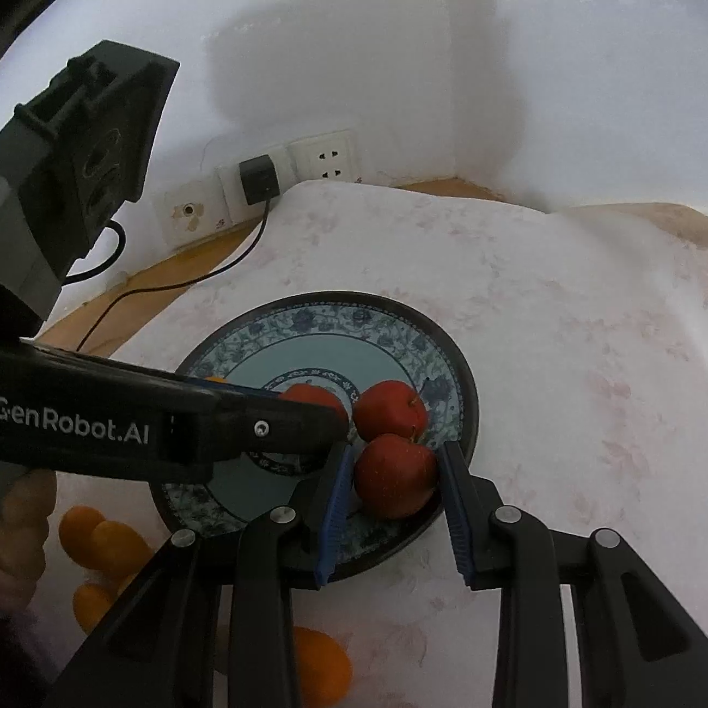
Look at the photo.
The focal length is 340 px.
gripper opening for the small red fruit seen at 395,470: 29 millimeters.
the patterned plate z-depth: 204 millimeters.
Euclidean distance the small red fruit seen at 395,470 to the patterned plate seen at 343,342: 112 millimeters.
